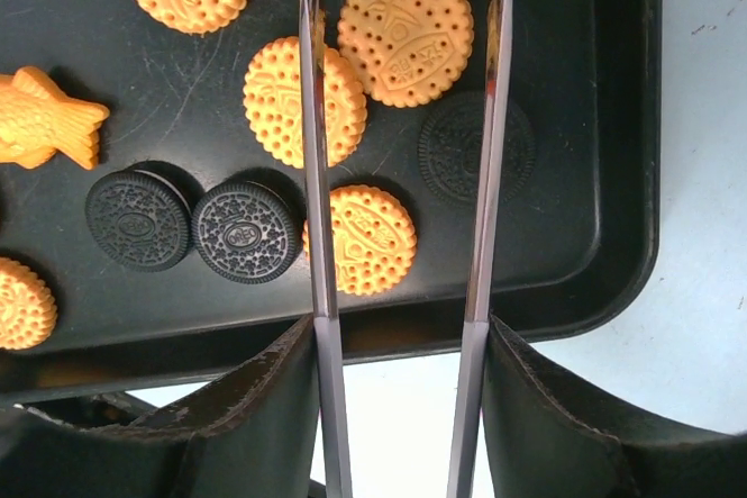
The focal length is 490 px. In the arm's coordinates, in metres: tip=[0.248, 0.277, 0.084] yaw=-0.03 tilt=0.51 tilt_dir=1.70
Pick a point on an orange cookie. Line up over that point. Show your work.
Orange cookie: pixel (373, 238)
Where the gripper would land: (413, 256)
Gap right in the picture ≈ -0.017 m
Gap up in the picture ≈ 0.007 m
Picture right, in the arm's axes = (cos(yaw), sin(yaw)) = (cos(-0.03), sin(-0.03)) = (1.000, -0.030)
Picture up, in the arm's axes = (-sin(yaw), cos(yaw)) = (0.030, 1.000)
Move = gap right × picture right + gap up × picture up = -0.017 × (1.000, -0.030) + 0.007 × (0.030, 1.000) = (-0.017, 0.008) m
Goal = tip + move = (0.248, 0.277) + (-0.017, 0.008) = (0.231, 0.285) m
Length of the move = √((-0.017)² + 0.008²) = 0.019 m
Lined up to begin with (within 0.02 m)? 0.019 < 0.02, so yes
